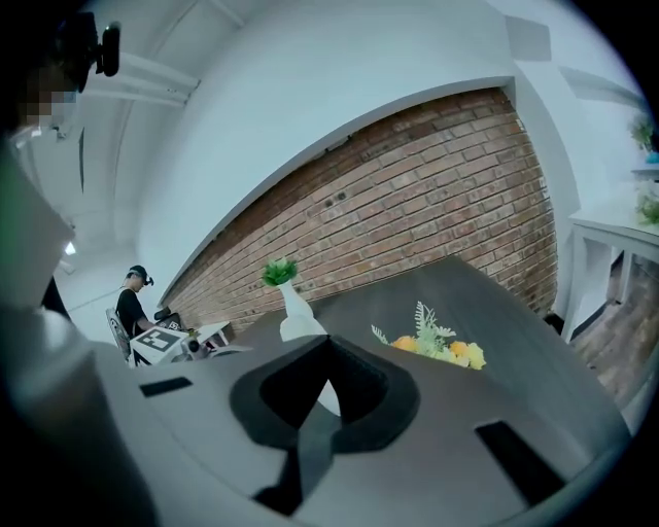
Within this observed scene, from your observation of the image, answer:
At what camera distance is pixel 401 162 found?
57.4 cm

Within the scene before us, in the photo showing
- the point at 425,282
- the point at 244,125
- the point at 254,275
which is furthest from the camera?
the point at 254,275

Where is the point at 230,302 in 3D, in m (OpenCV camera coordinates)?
(-0.887, 0.373, 1.219)

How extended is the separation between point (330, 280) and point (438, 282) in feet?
1.714

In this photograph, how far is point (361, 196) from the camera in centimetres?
67.0

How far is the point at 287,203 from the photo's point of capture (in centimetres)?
79.5

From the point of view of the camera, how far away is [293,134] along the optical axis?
55.5 cm

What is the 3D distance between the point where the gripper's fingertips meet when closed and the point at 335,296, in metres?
0.704

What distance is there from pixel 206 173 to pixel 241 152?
0.355 metres

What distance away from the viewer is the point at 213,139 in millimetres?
691

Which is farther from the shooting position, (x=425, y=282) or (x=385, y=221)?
(x=385, y=221)

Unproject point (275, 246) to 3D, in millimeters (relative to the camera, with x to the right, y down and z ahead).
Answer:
(-325, -82, 896)

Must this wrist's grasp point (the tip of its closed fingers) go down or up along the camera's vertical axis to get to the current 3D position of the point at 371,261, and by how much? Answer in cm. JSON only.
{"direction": "up", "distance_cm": 4.5}

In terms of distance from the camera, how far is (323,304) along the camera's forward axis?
769 mm

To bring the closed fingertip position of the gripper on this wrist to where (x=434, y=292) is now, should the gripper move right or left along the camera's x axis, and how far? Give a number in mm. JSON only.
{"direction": "right", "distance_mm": 341}

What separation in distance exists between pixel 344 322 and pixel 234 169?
937mm

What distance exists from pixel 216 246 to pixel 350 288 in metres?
1.093

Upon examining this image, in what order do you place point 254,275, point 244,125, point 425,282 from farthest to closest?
point 254,275 → point 244,125 → point 425,282

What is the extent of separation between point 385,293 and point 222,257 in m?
1.196

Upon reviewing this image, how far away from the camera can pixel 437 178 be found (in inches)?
21.39

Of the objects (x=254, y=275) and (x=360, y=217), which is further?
(x=254, y=275)

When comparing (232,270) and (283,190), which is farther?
(232,270)

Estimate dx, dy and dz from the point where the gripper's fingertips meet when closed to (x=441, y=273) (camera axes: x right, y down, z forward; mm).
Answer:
(433, -3, 412)

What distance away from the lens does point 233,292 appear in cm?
116.7

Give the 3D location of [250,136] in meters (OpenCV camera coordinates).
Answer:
(-0.404, -0.633, 0.616)

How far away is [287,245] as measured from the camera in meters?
0.867

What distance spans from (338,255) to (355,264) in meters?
0.098
